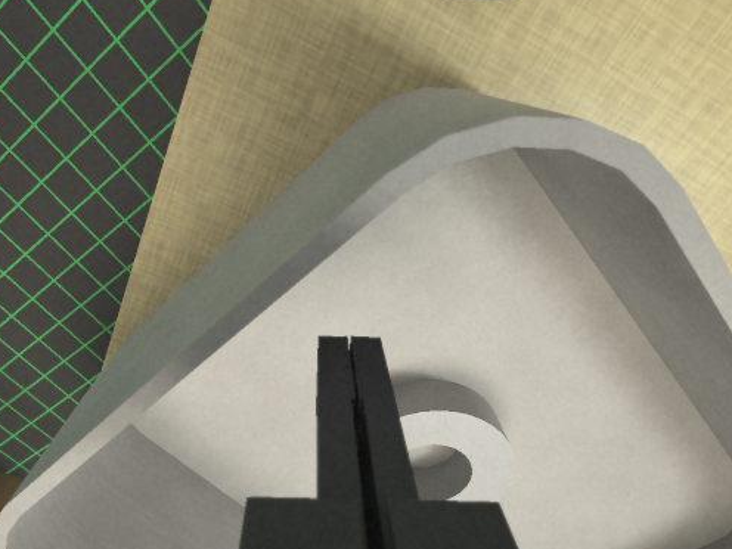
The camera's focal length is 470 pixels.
In the gripper's camera frame: up or down to point at the roll of tape at 458,428?
down

In the gripper frame, how far must I translate up or down so I'm aligned with the point at 151,236?
up: 0.016 m

Identify whether the bin at 474,315 is left or right of the gripper in the image.
right

My hand camera: how far up or down to the point at 673,64 from my aim?
up: 0.070 m

How far would the fingers have to move in a straight line to touch the point at 723,537?
0.232 m

Where does the roll of tape at 458,428 sit laterally compared with the fingertips?
right: 0.045 m

